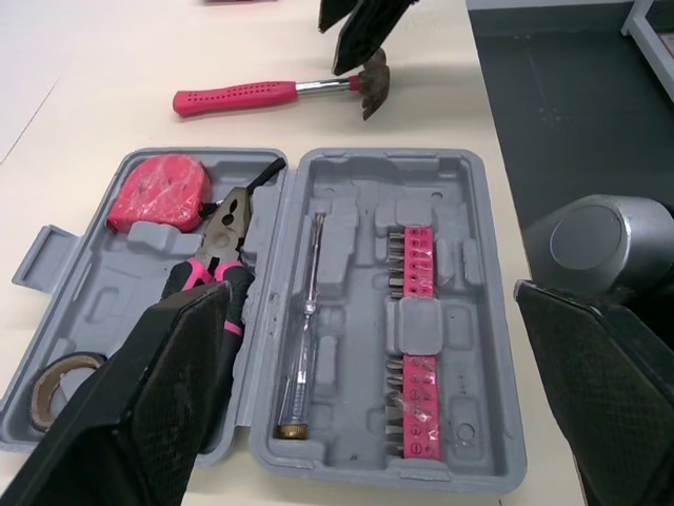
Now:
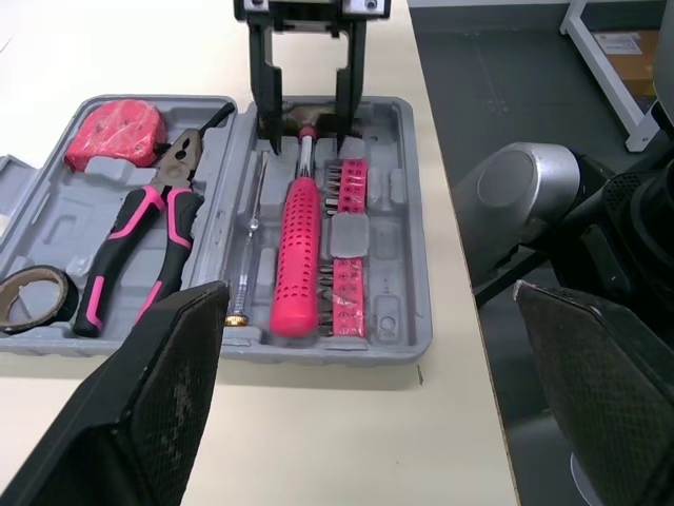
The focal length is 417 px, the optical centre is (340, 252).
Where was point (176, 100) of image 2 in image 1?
[222, 153]
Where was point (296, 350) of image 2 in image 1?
[364, 477]
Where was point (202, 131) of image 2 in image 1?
[250, 189]
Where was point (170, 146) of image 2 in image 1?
[216, 207]
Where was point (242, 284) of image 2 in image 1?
[301, 382]
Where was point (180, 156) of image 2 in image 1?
[228, 221]
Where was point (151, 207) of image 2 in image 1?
[197, 284]
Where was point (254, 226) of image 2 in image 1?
[311, 308]
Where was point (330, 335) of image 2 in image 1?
[401, 455]
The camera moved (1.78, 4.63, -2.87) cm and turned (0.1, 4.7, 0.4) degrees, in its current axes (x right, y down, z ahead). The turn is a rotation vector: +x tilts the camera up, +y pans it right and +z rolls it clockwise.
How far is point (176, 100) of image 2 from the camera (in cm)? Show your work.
Same point in image 1: (222, 153)
Lens distortion: small
Corrected for the turn = (222, 153) rotated by (-0.1, -4.7, -0.4) degrees = (183, 152)
Disparity in y = 152 - 100 = 52 px
Pixels from centre = 152 - 252 = -100 px
Depth = (focal length * move down - pixels from centre * move ahead) / disparity = (417 * 4.63 - (-100) * (-2.87)) / 52 = (1930.71 - 287) / 52 = 1643.71 / 52 = 31.6 cm
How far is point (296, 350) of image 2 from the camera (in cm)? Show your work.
Same point in image 1: (364, 477)
Lens distortion: small
Corrected for the turn = (364, 477) rotated by (-0.1, -4.7, -0.4) degrees = (331, 478)
Disparity in y = 478 - 350 = 128 px
Pixels from centre = 478 - 252 = 226 px
Depth = (focal length * move down - pixels from centre * move ahead) / disparity = (417 * 4.63 - 226 * (-2.87)) / 128 = (1930.71 - (-648.62)) / 128 = 2579.33 / 128 = 20.2 cm
